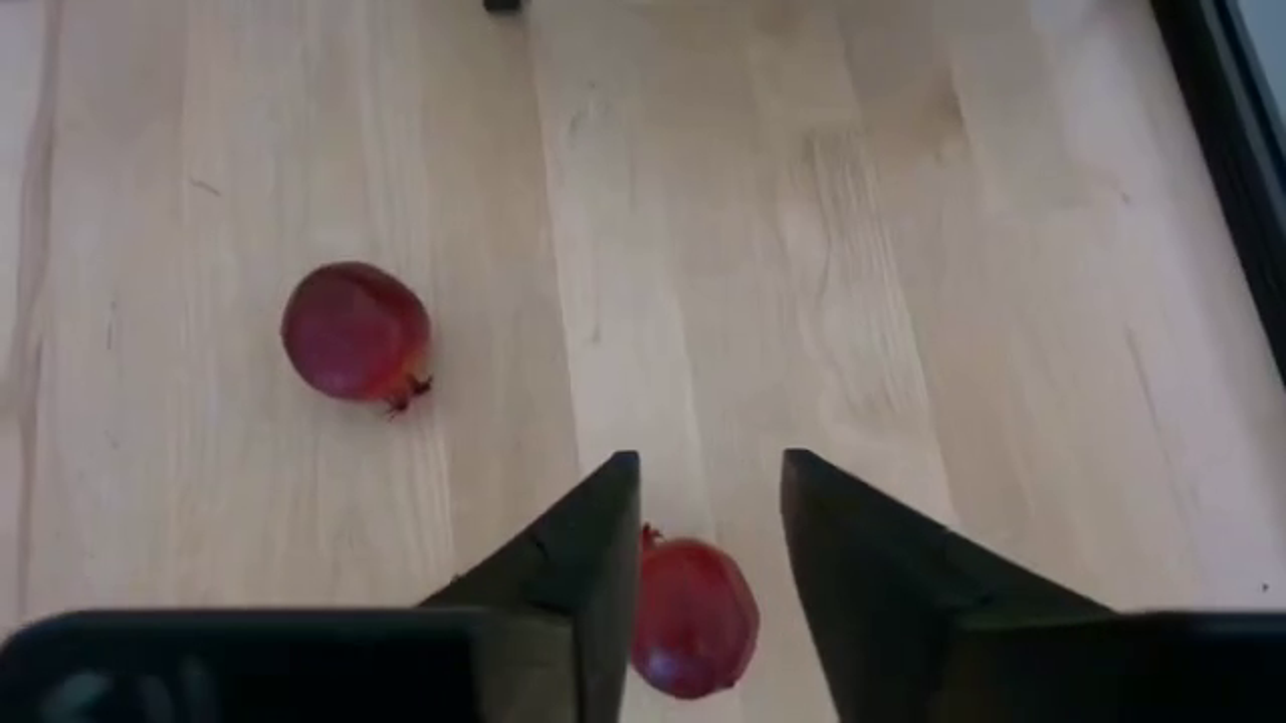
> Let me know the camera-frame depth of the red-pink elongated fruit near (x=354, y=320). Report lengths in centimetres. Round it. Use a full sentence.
The red-pink elongated fruit near (x=354, y=320) sits 21 centimetres from the camera.
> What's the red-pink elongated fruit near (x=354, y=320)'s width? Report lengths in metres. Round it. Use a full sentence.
To fit around the red-pink elongated fruit near (x=354, y=320), the fingers should spread 0.05 metres.
